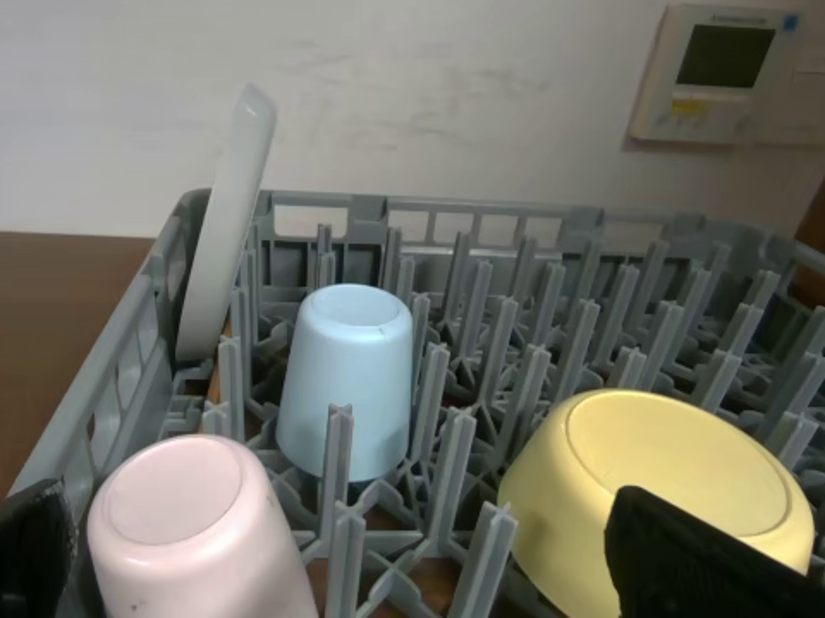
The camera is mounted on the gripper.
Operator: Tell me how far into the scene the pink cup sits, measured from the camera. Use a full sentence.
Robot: From where the picture was taken, the pink cup is about 16.2 centimeters away.
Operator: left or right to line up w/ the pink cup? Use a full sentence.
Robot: Relative to the end effector, the pink cup falls on the left.
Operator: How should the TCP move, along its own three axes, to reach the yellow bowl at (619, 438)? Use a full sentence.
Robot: Using the gripper's own axes, the move from the fingertips to the yellow bowl at (619, 438) is 11.7 centimeters right, 7.5 centimeters down and 11.7 centimeters forward.
